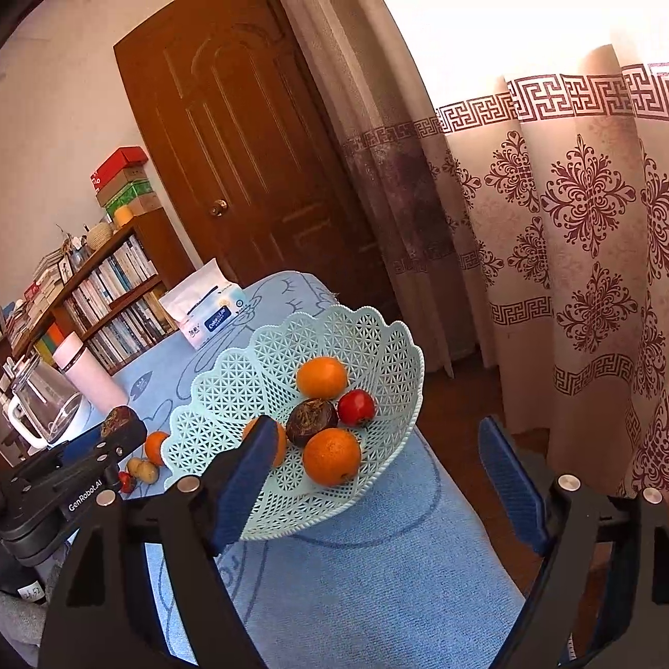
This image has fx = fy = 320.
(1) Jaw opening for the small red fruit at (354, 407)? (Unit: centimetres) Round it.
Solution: 3cm.
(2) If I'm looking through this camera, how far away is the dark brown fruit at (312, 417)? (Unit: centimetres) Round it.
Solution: 22cm.
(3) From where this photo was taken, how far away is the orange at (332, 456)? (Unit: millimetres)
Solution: 182mm.
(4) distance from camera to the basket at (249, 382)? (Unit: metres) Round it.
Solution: 0.29m.
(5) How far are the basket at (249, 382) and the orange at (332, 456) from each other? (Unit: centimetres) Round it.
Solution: 15cm.
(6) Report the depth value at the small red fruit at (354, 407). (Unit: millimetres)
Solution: 226mm.
